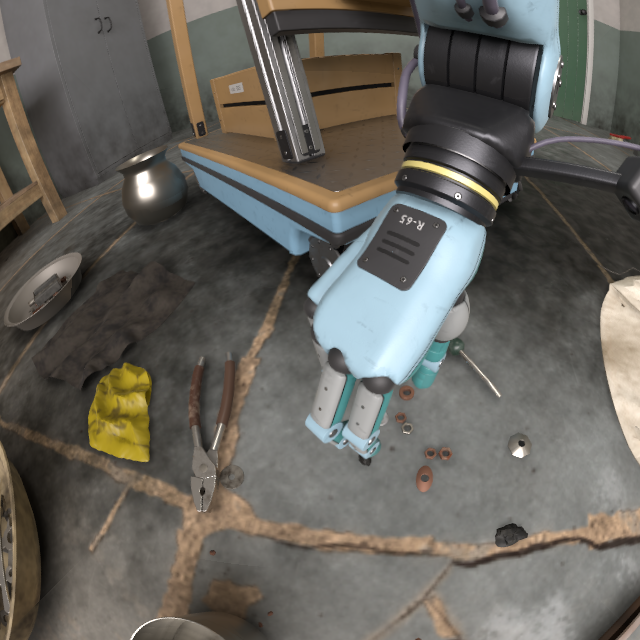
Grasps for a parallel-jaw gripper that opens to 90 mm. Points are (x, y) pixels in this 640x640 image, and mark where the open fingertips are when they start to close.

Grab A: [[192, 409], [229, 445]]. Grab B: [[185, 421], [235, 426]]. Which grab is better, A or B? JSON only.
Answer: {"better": "B", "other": "finger_hits_object"}

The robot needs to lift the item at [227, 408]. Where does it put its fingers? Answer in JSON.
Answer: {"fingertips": [[182, 428], [239, 425]]}

